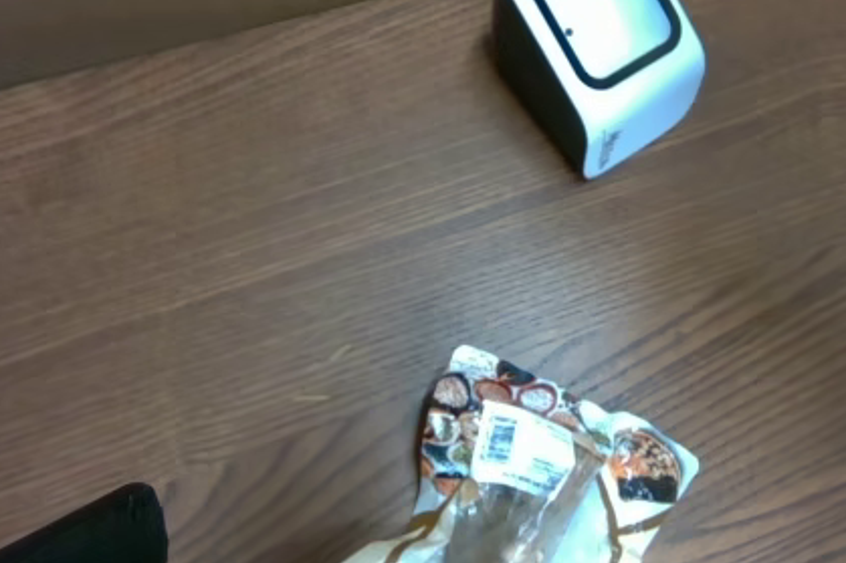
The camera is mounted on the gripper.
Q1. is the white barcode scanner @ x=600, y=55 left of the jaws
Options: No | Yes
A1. No

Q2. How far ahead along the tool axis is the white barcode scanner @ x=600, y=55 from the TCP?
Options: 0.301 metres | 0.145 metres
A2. 0.301 metres

